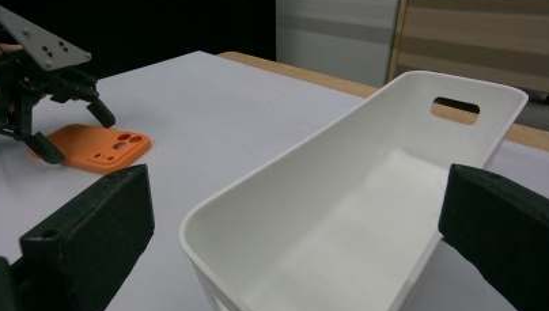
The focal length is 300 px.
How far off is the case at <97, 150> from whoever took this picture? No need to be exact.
Looking through the camera, the case at <97, 150> is about 35 cm away.
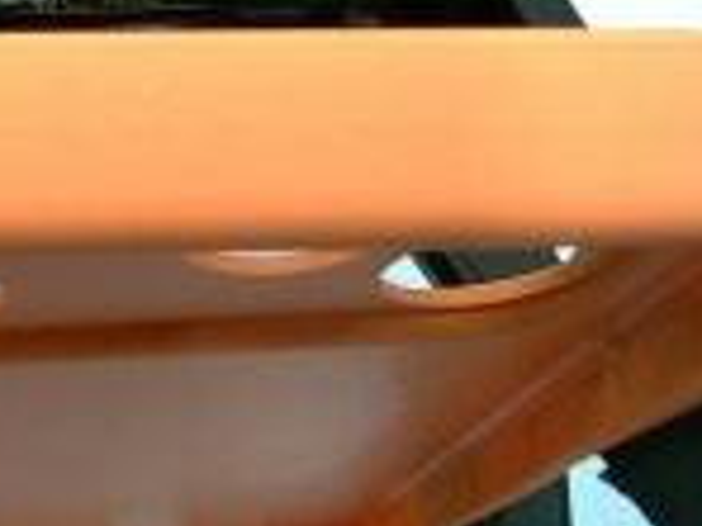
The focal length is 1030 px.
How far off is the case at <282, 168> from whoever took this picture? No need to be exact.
Looking through the camera, the case at <282, 168> is about 5 cm away.
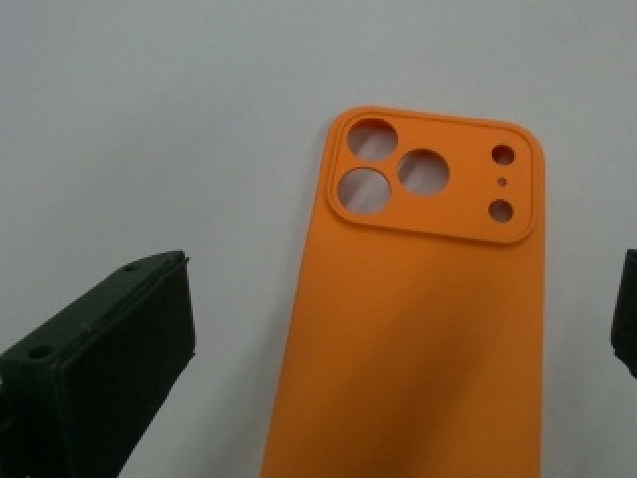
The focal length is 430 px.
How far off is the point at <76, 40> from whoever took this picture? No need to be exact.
Looking through the camera, the point at <76, 40> is about 18 cm away.
